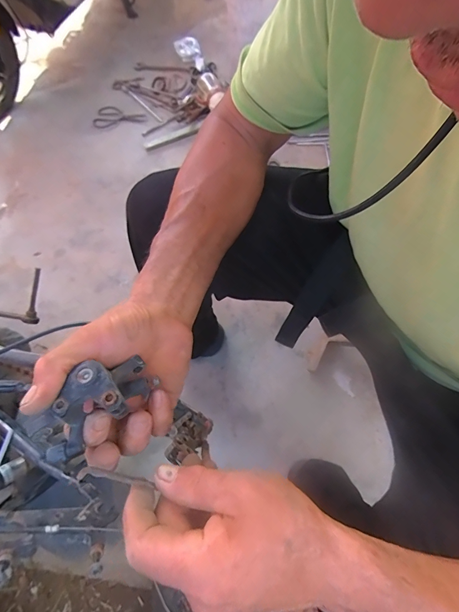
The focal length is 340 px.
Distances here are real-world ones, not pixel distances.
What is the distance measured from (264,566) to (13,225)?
1.167 m

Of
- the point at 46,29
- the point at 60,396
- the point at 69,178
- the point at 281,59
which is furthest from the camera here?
the point at 46,29

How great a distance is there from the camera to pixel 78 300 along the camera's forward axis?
0.934 meters

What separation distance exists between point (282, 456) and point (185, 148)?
40.53 inches

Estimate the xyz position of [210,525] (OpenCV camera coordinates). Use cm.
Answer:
(-1.1, 13.0, 20.2)

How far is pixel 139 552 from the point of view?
191 mm

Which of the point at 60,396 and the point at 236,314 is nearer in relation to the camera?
the point at 60,396

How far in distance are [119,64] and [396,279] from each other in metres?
1.561

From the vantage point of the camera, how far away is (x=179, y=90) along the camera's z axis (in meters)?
1.303

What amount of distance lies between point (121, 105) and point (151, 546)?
147.1 centimetres

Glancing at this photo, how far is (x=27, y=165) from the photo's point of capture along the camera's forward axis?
3.783ft

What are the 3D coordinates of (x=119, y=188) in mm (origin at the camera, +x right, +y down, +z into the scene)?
(-362, -385, 1124)

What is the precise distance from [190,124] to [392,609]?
1.317m

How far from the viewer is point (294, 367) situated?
834mm

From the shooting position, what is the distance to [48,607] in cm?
69.7

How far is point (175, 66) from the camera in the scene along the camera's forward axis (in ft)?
4.540

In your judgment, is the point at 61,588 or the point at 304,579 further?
the point at 61,588

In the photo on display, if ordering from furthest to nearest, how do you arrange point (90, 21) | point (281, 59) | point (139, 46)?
point (90, 21), point (139, 46), point (281, 59)

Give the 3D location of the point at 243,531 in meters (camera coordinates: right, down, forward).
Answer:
(0.008, 0.127, 0.193)

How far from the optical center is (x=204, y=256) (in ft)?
1.071

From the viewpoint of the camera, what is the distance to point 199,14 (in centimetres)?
153.0

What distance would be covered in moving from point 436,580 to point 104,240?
3.324ft

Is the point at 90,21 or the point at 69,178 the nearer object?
the point at 69,178
